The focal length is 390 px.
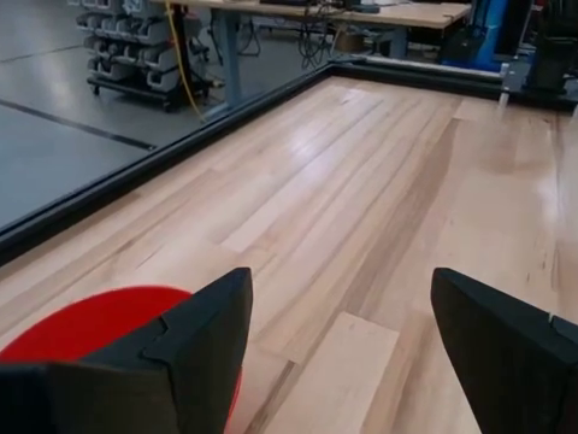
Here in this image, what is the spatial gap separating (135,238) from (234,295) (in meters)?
0.280

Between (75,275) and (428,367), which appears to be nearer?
(428,367)

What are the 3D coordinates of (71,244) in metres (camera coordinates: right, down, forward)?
(-0.182, 0.023, 0.335)

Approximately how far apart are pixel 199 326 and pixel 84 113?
3435 mm

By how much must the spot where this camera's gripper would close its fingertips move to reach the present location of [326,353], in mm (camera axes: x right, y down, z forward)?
(8, 66, 136)

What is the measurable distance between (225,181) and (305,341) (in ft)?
0.727

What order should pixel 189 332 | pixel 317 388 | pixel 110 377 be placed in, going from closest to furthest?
pixel 110 377 → pixel 189 332 → pixel 317 388

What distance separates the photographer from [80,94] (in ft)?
11.117

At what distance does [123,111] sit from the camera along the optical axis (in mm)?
3095

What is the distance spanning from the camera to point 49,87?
3540mm

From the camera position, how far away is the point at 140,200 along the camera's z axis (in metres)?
0.391

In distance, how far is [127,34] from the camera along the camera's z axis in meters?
3.075

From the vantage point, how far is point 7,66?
13.083 ft

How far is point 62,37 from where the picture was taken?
453.1cm

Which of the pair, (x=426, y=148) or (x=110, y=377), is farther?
(x=426, y=148)

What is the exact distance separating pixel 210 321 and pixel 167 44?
353.1 centimetres

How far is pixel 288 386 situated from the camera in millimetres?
228

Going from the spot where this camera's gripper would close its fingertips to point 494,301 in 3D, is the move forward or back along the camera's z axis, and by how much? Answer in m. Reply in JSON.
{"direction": "back", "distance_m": 0.030}

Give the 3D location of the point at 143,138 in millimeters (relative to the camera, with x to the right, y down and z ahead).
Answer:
(-985, -536, 2708)

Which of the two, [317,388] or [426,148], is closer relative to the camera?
[317,388]

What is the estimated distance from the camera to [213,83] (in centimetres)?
346.7

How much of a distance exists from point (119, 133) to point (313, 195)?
2.692 metres

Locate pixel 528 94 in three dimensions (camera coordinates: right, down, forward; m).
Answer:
(0.403, -0.206, 0.634)

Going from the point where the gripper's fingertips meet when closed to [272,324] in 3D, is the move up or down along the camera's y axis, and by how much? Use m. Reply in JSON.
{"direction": "down", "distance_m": 0.053}

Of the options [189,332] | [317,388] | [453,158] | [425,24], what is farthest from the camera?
[425,24]

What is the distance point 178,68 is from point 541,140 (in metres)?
3.194

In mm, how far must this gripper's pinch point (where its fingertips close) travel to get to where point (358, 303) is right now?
179
